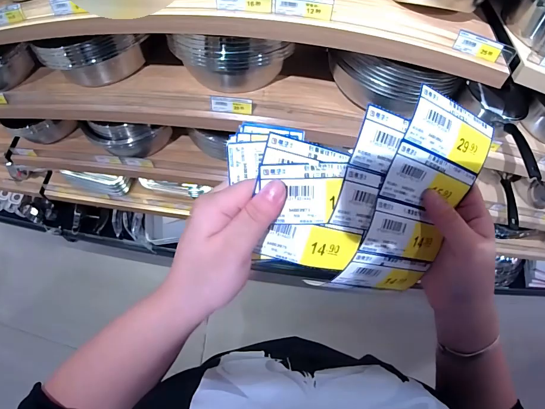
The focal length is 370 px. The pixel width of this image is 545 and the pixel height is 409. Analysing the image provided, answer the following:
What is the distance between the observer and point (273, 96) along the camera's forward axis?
28.13 inches

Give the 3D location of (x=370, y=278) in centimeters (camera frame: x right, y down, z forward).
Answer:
(7.4, 5.5, 26.5)

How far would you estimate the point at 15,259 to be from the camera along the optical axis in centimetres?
128.4

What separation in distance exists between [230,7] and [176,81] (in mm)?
299

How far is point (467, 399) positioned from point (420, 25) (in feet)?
1.616

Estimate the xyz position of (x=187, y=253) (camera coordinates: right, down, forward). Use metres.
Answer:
(-0.051, 0.029, 0.214)

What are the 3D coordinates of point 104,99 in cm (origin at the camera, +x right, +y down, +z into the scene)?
(-37.5, -23.8, 73.6)

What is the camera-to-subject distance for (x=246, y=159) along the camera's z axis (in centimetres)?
23.6

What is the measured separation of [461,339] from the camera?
0.250 meters

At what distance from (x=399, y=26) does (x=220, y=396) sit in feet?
1.665

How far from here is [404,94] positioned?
608 mm

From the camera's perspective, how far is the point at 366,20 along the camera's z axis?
469 mm

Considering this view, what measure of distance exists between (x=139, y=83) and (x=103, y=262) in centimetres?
76.8

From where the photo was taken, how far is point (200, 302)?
0.215 m

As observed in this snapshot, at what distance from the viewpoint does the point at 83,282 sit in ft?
3.955

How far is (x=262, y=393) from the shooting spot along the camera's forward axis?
0.217 metres
